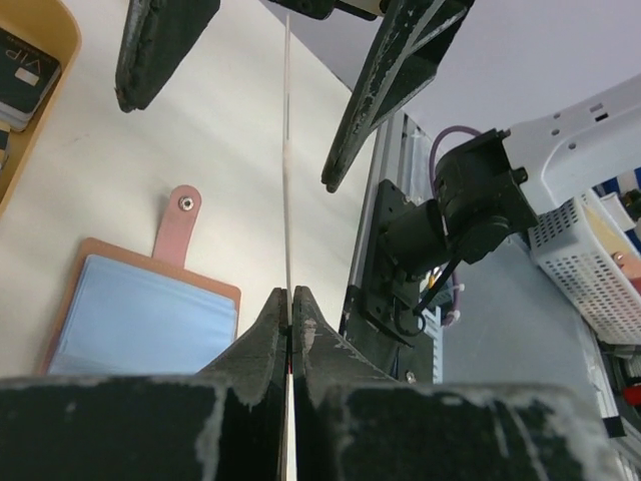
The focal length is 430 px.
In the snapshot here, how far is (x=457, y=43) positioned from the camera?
60.1 cm

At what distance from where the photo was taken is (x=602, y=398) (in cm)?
69.1

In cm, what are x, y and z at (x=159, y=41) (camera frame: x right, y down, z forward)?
(-4.1, -5.1, 10.8)

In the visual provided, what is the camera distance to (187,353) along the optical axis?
0.799 feet

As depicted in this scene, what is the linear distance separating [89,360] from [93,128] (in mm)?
155

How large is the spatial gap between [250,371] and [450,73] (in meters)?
0.64

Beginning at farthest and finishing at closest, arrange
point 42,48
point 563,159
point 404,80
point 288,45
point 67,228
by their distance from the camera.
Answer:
point 288,45 > point 563,159 > point 42,48 > point 67,228 > point 404,80

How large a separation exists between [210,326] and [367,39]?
498mm

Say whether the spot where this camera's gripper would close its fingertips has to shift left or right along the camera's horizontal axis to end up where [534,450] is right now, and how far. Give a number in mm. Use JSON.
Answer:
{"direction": "right", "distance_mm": 25}

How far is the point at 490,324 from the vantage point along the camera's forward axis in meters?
0.54

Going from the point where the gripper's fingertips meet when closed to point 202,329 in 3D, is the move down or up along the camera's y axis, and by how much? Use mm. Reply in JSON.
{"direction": "down", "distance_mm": 34}

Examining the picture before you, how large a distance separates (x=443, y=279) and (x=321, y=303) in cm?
12.5

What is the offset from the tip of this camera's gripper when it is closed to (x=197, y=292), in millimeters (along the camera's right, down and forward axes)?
(-67, 13, 118)

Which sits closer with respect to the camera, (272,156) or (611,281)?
(272,156)

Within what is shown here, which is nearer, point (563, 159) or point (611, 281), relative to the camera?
point (563, 159)

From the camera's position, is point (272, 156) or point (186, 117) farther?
point (272, 156)

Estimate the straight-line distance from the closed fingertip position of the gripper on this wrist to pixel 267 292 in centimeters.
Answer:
17.3

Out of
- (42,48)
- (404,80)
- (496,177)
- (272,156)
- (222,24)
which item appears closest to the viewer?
(404,80)

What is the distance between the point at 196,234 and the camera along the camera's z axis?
0.975 feet

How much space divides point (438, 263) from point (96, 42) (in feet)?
1.12

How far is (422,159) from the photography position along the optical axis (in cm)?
63.1

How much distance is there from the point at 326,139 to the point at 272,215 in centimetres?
15.4

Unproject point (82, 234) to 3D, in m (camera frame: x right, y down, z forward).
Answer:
(-0.137, -0.003, 0.240)

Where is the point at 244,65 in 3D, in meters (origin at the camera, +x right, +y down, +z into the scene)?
(-0.077, -0.176, 0.432)

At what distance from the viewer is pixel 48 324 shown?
20.8 centimetres

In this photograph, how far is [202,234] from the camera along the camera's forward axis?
301 millimetres

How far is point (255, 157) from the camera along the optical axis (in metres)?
0.38
